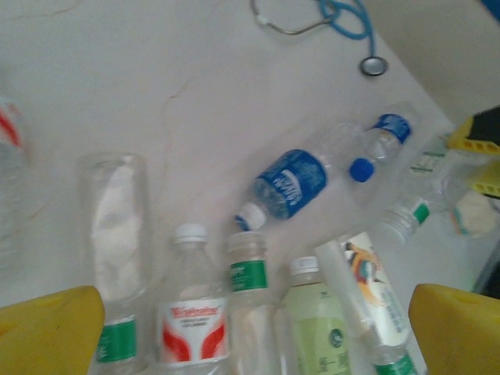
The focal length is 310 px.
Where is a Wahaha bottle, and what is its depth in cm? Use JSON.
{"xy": [191, 310], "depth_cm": 25.5}
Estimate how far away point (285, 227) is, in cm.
38.4
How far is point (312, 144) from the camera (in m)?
0.420
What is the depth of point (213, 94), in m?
0.416
